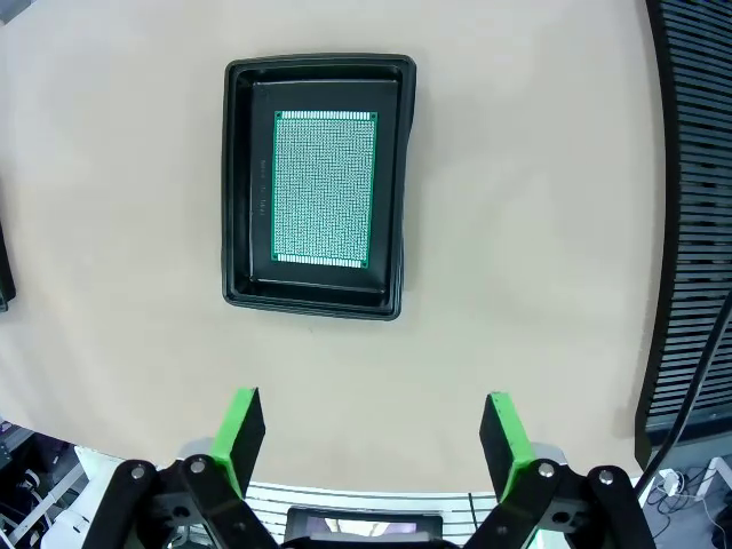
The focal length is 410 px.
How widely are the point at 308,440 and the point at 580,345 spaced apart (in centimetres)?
26.8

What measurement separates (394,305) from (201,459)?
21.2cm

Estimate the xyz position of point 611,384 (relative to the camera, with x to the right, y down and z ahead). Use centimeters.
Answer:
(22.4, 9.1, 32.0)

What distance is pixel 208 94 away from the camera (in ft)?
0.98

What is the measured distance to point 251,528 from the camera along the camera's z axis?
0.248ft

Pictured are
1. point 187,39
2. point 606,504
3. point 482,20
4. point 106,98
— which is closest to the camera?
point 606,504

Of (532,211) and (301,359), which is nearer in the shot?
(532,211)

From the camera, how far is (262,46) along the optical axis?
283 mm

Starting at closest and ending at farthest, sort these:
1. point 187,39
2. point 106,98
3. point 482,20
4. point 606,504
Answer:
point 606,504 → point 482,20 → point 187,39 → point 106,98

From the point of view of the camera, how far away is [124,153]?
12.76 inches

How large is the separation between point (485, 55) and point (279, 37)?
6.34 inches

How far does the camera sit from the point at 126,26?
28.8 cm

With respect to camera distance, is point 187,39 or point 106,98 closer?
point 187,39

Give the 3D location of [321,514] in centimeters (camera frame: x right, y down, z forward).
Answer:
(-6.9, 36.1, 57.6)

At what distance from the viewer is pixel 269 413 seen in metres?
0.38

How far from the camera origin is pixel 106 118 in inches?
12.47

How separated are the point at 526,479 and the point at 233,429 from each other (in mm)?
85

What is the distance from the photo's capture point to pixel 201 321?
0.36 metres

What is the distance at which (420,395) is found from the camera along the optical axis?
348mm

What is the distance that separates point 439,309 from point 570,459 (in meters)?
0.21

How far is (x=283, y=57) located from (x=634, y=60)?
0.906 feet

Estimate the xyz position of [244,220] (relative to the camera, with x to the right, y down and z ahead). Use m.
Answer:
(-0.096, -0.052, 0.312)
